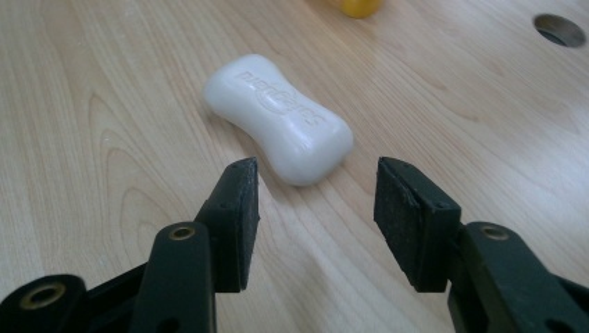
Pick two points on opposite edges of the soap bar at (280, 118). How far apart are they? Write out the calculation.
Actual size ≈ 8.7 cm
Opposite edges: (226, 64), (331, 169)
Size in the image = sqrt((331 - 226)^2 + (169 - 64)^2) = 148 px
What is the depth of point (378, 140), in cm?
19.7
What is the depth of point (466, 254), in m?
0.067
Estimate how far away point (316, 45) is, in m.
0.238
